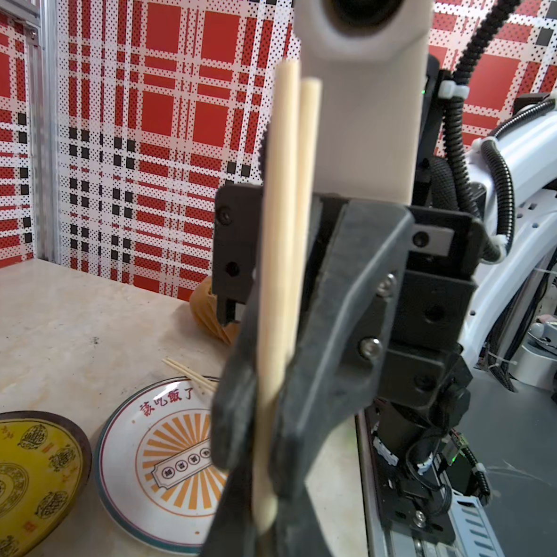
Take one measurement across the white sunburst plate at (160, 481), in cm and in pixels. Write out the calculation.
Actual size ≈ 17.3 cm
Edges: (135, 537), (190, 381)
Apparent size = √((190 - 135)² + (537 - 381)²) = 165 px
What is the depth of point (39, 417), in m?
0.324
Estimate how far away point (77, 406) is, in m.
0.364
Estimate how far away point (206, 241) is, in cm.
70.3
